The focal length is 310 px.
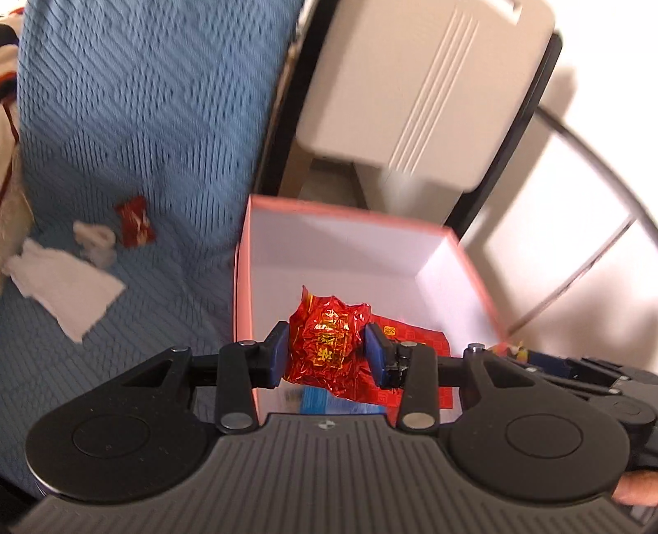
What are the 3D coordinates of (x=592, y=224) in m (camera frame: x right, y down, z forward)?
(0.394, -0.052, 0.335)

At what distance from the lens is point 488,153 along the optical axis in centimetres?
39.7

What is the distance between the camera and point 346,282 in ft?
1.54

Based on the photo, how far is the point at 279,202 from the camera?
14.11 inches

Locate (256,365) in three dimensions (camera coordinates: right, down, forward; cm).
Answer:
(-2.5, 3.6, 9.7)

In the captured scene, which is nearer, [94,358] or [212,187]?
[94,358]

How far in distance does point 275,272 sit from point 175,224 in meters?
0.16

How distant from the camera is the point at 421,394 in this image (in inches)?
2.80

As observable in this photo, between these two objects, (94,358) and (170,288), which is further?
(170,288)

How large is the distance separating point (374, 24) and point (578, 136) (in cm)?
41.0

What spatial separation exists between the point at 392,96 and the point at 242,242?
0.816 feet

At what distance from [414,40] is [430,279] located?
361 mm

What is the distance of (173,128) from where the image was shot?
29.7cm

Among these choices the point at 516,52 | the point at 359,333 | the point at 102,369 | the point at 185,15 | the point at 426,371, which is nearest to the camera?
the point at 426,371

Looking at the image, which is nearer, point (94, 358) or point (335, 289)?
point (94, 358)

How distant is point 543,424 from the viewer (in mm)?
50

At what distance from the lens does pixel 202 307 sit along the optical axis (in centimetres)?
35.8

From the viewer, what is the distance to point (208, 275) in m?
0.39

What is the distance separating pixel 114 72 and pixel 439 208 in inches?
29.35

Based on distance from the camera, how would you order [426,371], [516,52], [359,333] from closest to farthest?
[426,371], [359,333], [516,52]

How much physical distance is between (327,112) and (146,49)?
22.0cm

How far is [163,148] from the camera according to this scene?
31.2 centimetres

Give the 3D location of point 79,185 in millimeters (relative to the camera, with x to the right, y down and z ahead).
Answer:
(-340, -100, 307)
